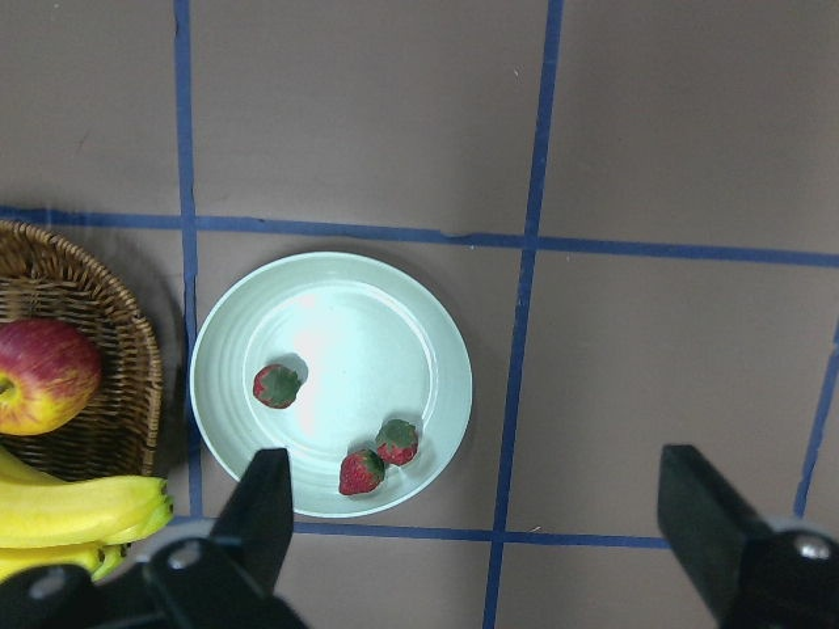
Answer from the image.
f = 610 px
[request] up or down in the cam view to aim at the strawberry located at x=362, y=468
A) up
B) down
[reply] B
[request] Should the TCP slide left or right to align with the strawberry located at x=362, y=468?
A) right
B) left
[reply] B
[request] how far is the strawberry located at x=362, y=468 in front of gripper along the direction its pointing
A) 25.8cm
B) 54.2cm
[reply] A
